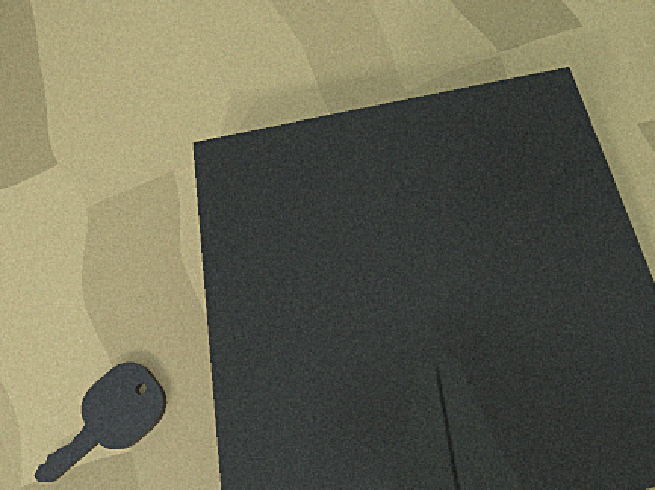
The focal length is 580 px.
depth to the key at (111, 416)	21 centimeters
depth to the box at (430, 272)	19 centimeters
depth to point (315, 91)	25 centimeters
depth to point (235, 71)	26 centimeters
depth to point (327, 159)	21 centimeters
depth to point (533, 37)	24 centimeters
depth to point (439, 191)	20 centimeters
point (211, 307) depth (from camera)	20 centimeters
